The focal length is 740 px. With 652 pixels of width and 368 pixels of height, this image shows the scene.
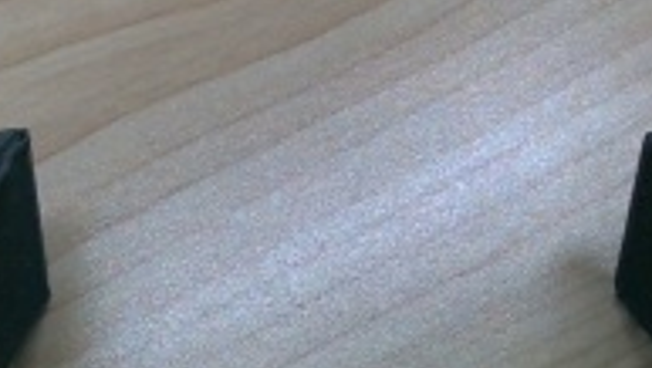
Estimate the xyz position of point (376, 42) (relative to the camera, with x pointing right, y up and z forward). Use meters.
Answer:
(0.008, 0.023, 0.122)

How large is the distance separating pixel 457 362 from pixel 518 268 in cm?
1.7

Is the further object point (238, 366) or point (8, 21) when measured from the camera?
point (8, 21)

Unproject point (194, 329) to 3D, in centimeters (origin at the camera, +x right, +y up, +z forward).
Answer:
(-1.8, -2.0, 10.0)

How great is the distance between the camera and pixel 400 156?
0.372 feet

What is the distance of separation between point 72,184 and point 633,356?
8.4cm

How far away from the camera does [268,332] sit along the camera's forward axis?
101 millimetres

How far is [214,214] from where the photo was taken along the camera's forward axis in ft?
0.35

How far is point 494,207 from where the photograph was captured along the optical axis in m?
0.11

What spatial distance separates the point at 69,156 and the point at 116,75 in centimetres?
1.6

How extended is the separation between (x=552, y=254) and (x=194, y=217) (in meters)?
0.05

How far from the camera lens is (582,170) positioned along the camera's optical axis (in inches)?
4.50

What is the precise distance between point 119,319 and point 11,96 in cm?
4.1

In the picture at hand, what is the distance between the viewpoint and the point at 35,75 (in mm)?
115

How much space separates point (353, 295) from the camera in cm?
10.4

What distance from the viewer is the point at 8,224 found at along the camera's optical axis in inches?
3.25

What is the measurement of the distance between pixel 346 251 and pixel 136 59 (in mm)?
46

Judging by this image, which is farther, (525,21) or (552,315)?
(525,21)

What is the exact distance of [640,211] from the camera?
91mm

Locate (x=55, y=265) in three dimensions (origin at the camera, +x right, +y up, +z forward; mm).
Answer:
(-39, -12, 103)
